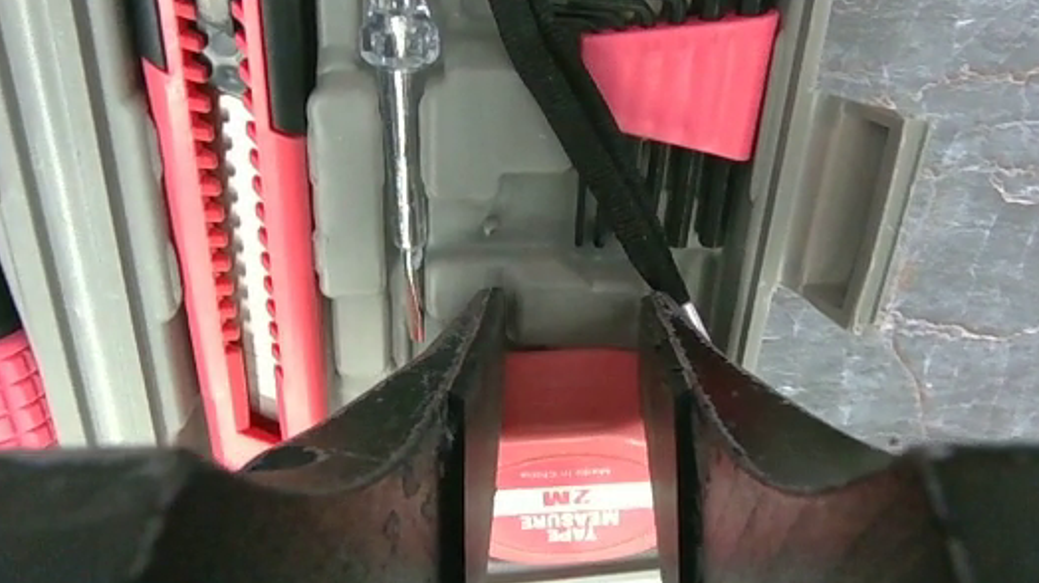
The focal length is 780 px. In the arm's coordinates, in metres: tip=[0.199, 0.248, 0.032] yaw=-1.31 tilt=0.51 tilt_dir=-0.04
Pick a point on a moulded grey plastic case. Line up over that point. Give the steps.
Moulded grey plastic case: at (50, 116)
Going straight down, the gripper lands at: (570, 310)
Gap right in the image ~ -0.078 m
Gap up in the image ~ 0.045 m
Image right, in the arm's axes = (cos(yaw), sin(yaw)) = (cos(-1.31), sin(-1.31)) = (0.258, -0.966)
Image up, in the arm's axes = (-sin(yaw), cos(yaw)) = (0.966, 0.258)
Move = gap right * image right + gap up * image up = -0.078 * (0.258, -0.966) + 0.045 * (0.966, 0.258) = (0.023, 0.087) m
New position = tip + move = (0.199, 0.248) + (0.023, 0.087) = (0.222, 0.335) m
Length of the move = sqrt(0.023**2 + 0.087**2) = 0.090 m
Lined up to begin with (within 0.02 m)? 0.090 >= 0.02, so no
